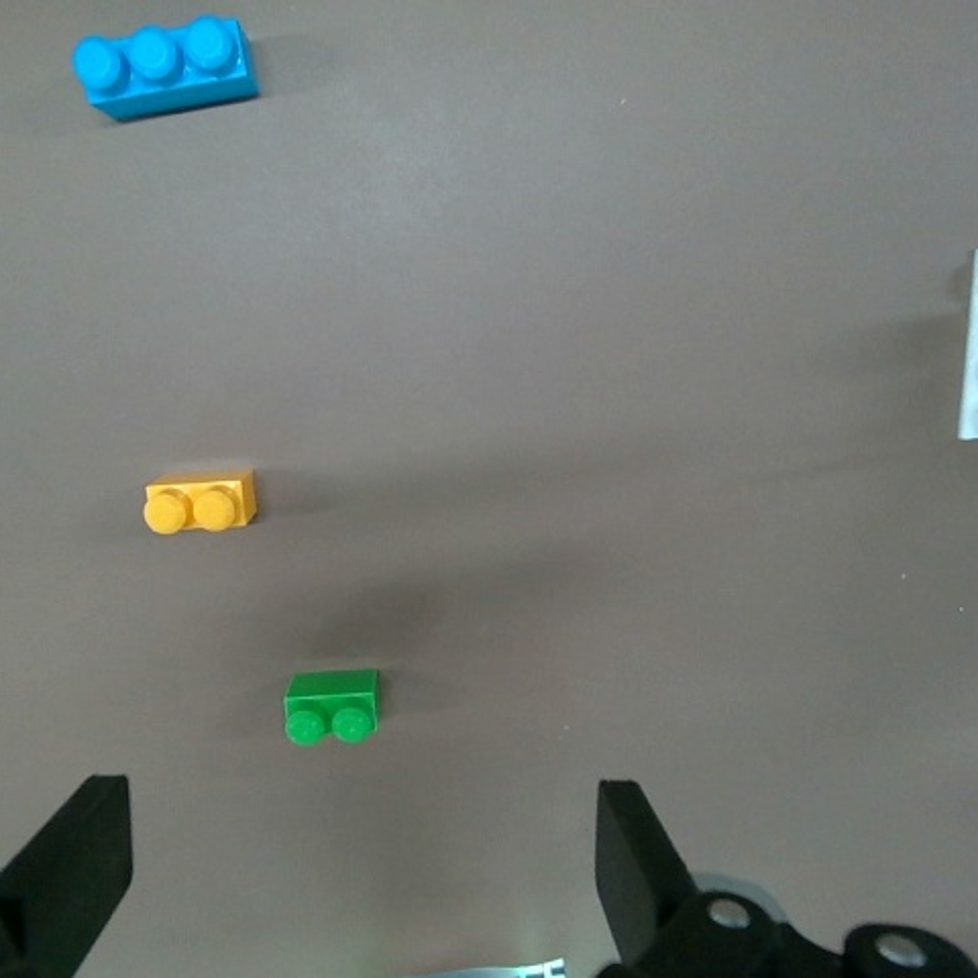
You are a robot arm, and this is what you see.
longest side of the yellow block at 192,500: 7 cm
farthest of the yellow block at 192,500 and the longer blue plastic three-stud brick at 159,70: the yellow block
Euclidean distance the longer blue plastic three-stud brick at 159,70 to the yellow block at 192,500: 25 cm
